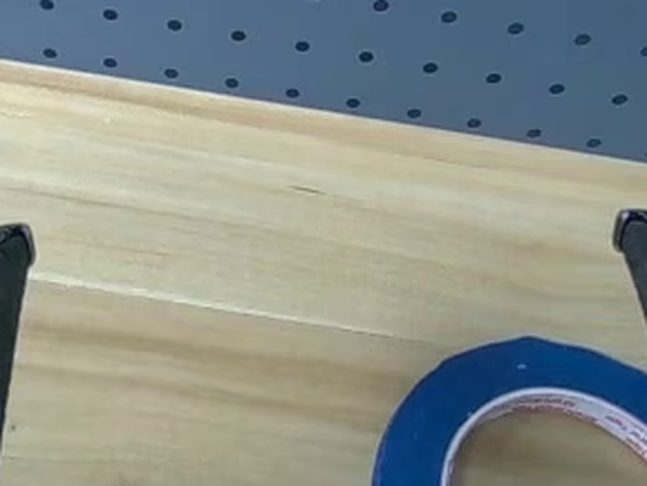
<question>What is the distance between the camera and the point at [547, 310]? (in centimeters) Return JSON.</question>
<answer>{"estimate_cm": 30.9}</answer>
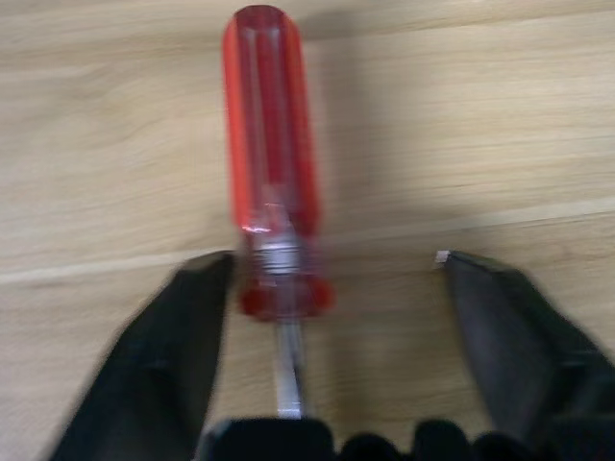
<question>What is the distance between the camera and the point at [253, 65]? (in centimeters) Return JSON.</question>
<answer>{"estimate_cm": 10.3}</answer>
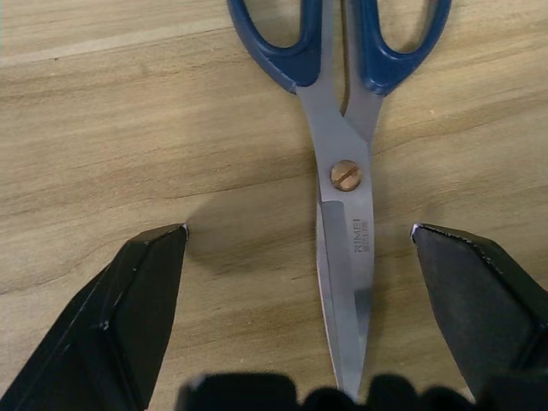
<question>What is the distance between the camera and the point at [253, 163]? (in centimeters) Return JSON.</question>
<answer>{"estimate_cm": 11.1}</answer>
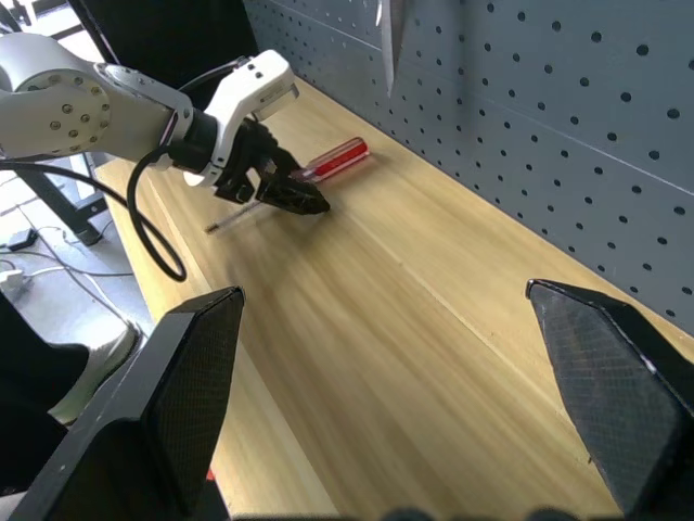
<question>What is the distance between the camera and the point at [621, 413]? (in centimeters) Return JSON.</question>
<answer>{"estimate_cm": 7.0}</answer>
